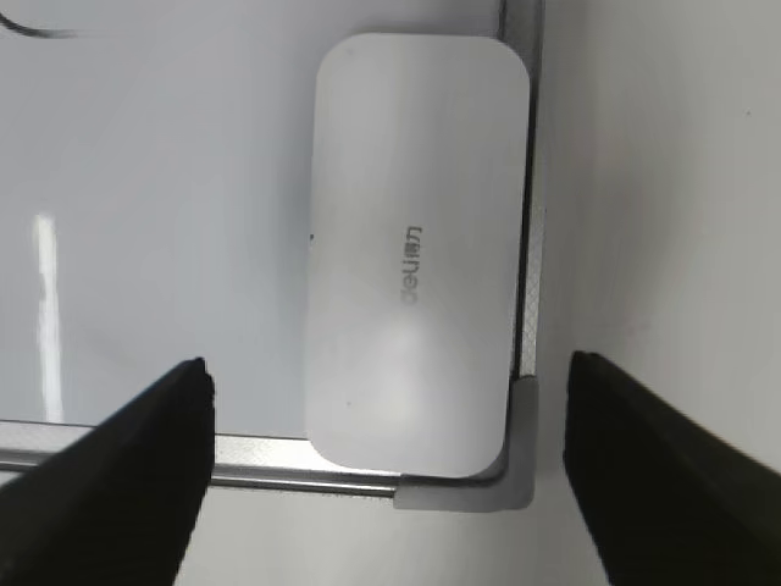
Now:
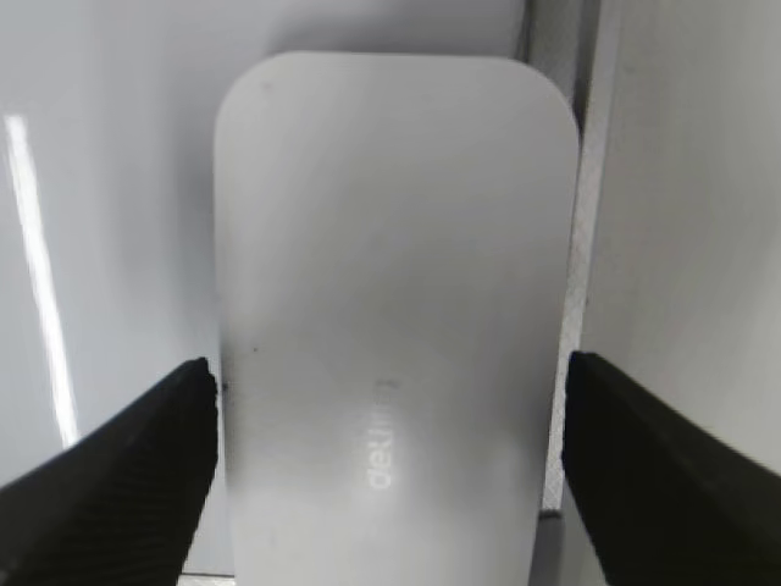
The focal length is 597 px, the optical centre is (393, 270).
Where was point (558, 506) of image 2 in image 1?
[533, 375]
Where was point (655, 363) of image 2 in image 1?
[603, 276]
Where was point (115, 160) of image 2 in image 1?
[234, 121]
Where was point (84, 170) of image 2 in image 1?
[213, 127]
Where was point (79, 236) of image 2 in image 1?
[203, 173]
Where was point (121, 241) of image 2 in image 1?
[231, 176]
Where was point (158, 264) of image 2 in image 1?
[254, 193]
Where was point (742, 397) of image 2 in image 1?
[668, 304]
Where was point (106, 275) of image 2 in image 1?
[218, 201]
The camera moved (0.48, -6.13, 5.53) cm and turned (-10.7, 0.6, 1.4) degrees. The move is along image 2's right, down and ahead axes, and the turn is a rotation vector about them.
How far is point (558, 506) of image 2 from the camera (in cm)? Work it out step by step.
In image 1: (533, 375)
Lens distortion: small
Corrected for the turn = (533, 375) rotated by (10.7, -0.6, -1.4) degrees = (526, 259)
Disparity in y = 259 − 506 = -247 px
Pixels from centre = 259 − 270 = -11 px
Depth = (focal length × move down − pixels from centre × move ahead) ÷ disparity = (597 × (-6.13) − (-11) × 5.53) ÷ (-247) = (-3659.61 − (-60.83)) ÷ (-247) = -3598.78 ÷ (-247) = 14.6 cm
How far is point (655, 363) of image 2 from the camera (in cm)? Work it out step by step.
In image 1: (603, 276)
Lens distortion: small
Corrected for the turn = (603, 276) rotated by (10.7, -0.6, -1.4) degrees = (598, 158)
Disparity in y = 158 − 363 = -205 px
Pixels from centre = 158 − 270 = -112 px
Depth = (focal length × move down − pixels from centre × move ahead) ÷ disparity = (597 × (-6.13) − (-112) × 5.53) ÷ (-205) = (-3659.61 − (-619.36)) ÷ (-205) = -3040.25 ÷ (-205) = 14.8 cm
